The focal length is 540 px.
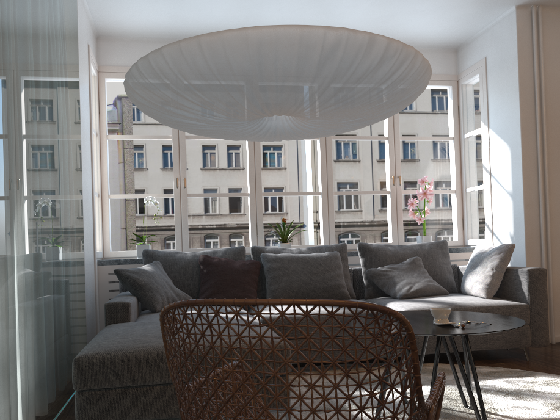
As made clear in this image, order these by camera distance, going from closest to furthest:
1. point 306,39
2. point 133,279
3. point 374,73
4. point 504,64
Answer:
point 306,39 < point 374,73 < point 133,279 < point 504,64

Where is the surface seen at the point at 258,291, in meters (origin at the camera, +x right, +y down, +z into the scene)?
(-0.17, 0.65, 4.24)

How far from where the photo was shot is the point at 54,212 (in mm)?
2913

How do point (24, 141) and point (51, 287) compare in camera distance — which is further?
point (51, 287)

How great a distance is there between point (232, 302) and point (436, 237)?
53.4 m

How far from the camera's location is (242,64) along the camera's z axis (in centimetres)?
207

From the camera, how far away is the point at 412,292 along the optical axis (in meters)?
4.07

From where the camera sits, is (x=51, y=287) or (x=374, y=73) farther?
(x=51, y=287)

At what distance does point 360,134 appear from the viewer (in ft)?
182

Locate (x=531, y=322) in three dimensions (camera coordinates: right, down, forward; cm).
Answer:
(177, 79, 378)

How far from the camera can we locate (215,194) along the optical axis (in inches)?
196

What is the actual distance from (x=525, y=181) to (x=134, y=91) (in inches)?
133

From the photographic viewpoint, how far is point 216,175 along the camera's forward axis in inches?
2378

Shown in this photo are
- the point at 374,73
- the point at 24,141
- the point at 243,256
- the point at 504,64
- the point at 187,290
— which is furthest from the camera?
the point at 504,64

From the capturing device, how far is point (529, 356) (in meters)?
3.92

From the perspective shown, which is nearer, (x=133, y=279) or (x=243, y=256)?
(x=133, y=279)

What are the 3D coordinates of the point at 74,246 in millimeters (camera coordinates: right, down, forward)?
(-1316, 236, 3426)

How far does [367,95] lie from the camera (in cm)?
236

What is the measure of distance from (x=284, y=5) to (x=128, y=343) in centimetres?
308

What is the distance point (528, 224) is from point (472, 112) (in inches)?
1092

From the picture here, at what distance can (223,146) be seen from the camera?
60490mm

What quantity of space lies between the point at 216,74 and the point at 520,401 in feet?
7.21

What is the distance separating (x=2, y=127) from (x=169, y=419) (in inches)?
61.1
